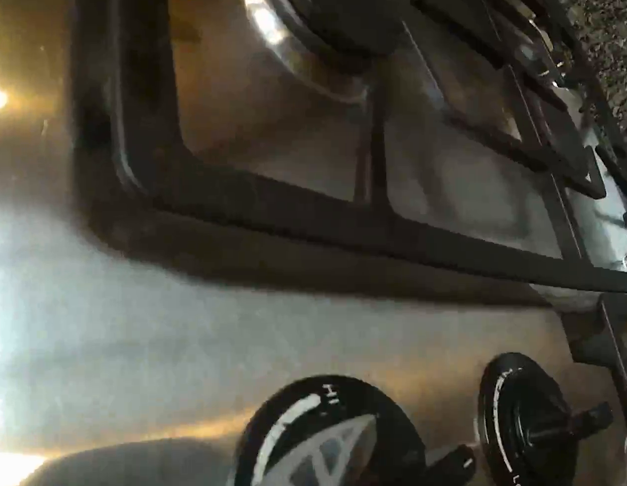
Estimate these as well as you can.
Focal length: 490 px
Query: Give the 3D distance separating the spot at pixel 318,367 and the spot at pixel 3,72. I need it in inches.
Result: About 4.2 in.
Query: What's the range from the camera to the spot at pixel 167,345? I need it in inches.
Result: About 4.3 in.
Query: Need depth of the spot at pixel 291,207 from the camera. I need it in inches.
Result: About 4.7 in.
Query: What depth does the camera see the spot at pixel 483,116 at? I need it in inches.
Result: About 9.3 in.
